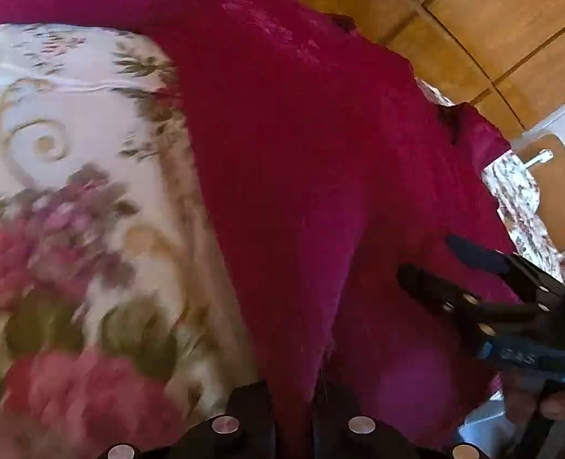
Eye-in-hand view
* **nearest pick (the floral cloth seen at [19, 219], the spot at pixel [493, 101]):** the floral cloth seen at [19, 219]
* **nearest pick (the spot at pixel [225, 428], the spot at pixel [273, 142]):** the spot at pixel [225, 428]
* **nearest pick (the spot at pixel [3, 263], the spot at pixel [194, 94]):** the spot at pixel [3, 263]
